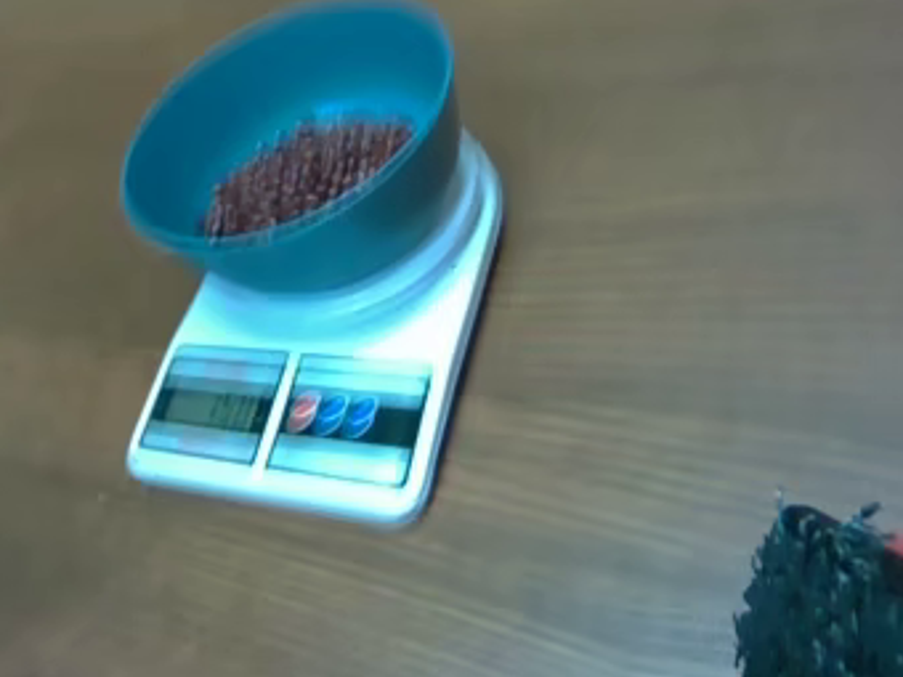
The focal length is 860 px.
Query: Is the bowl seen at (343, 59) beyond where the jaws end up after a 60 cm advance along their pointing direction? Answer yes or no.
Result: No
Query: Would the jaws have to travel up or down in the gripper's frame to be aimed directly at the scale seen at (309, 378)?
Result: Down
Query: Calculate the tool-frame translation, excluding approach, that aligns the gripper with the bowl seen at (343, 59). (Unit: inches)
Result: Left: 0.1 in, down: 1.4 in
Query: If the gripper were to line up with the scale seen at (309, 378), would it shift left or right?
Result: Left
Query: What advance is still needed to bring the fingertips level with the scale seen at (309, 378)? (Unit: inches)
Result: Approximately 10.2 in
